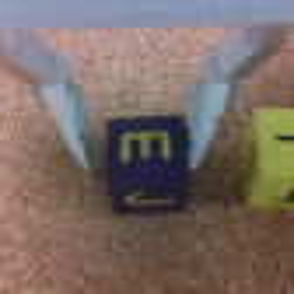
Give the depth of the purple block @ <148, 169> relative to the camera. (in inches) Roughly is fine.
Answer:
6
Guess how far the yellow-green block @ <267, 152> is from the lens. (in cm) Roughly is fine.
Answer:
15
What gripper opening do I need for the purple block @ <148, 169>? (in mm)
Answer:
34
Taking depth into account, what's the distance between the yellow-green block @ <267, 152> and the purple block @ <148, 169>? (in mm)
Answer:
49
